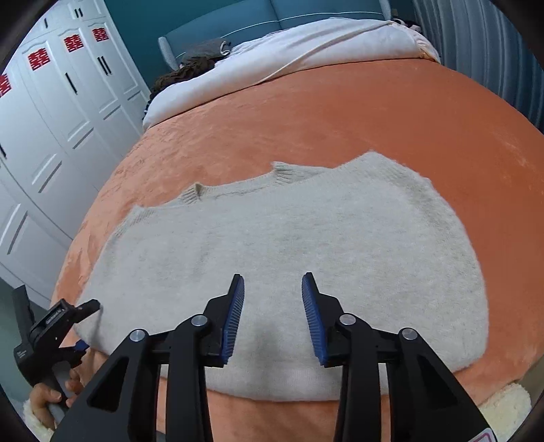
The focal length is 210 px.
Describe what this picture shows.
Black gripper fingers are held over a pale knitted garment spread out on an orange-covered bed, with a hand visible at the lower left.
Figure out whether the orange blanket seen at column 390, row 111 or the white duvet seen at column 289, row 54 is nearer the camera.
the orange blanket
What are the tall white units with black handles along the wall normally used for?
They are normally used for storing clothes and other belongings.
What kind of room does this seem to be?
It looks like a bedroom, with a bed and white wardrobe doors.
